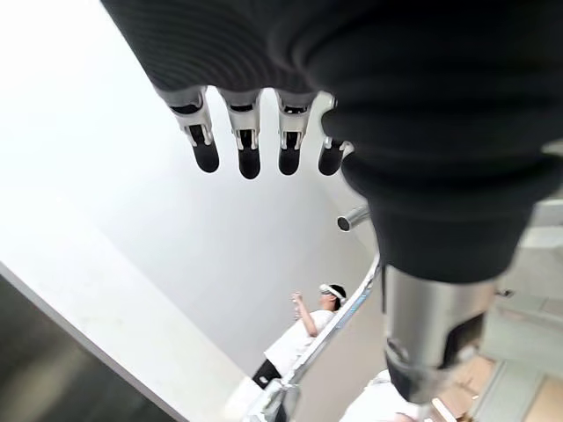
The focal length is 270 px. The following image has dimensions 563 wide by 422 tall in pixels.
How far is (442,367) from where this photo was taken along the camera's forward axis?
0.075 meters

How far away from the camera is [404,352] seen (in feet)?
0.252

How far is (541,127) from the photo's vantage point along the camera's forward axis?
4.6 cm

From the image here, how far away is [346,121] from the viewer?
0.061 metres

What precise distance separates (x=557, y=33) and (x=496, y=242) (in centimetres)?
3.6

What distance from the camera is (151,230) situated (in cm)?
113.9

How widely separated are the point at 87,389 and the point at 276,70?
0.427 meters

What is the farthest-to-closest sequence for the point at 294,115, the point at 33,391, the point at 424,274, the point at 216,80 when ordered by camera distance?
the point at 33,391 → the point at 294,115 → the point at 216,80 → the point at 424,274

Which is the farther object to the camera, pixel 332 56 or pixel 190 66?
pixel 190 66

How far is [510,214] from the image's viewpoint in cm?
5.1

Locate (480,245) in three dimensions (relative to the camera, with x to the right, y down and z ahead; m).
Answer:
(0.039, 0.004, 0.054)

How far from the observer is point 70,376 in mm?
323

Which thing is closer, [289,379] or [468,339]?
[468,339]

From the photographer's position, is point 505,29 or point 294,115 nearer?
point 505,29

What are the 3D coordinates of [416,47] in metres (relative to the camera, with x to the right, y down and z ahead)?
(0.022, -0.031, 0.047)

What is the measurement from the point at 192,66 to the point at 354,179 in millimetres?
59

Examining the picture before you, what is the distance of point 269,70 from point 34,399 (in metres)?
0.437

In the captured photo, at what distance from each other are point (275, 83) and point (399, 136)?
51mm

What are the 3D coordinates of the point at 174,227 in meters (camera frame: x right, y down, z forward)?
(-0.494, 0.000, 1.189)

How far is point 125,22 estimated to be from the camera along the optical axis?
2.71 inches

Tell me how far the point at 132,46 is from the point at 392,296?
0.102 metres

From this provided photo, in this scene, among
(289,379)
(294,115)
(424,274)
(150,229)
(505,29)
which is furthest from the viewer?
(150,229)

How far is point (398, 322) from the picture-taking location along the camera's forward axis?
0.074 meters
